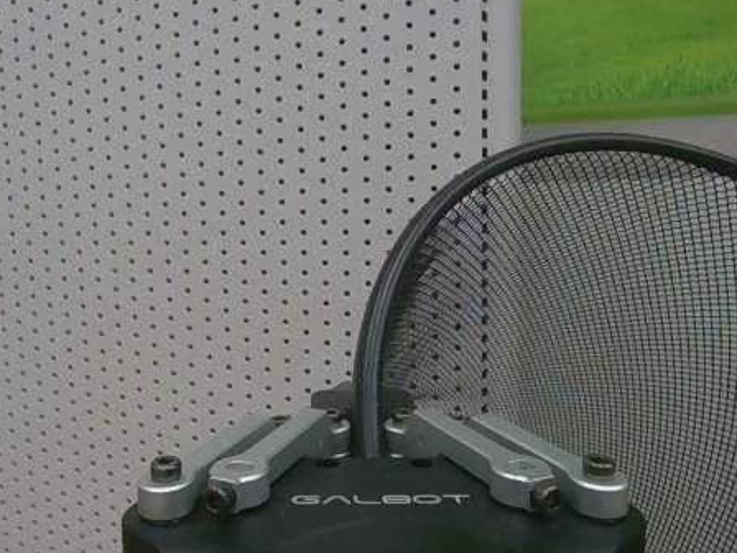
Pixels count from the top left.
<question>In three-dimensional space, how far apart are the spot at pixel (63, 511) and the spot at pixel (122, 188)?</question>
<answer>~31.0 centimeters.</answer>
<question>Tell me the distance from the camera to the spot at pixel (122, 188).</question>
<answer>~52.8 centimeters.</answer>
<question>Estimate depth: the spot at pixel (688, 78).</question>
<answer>~89.3 centimeters.</answer>
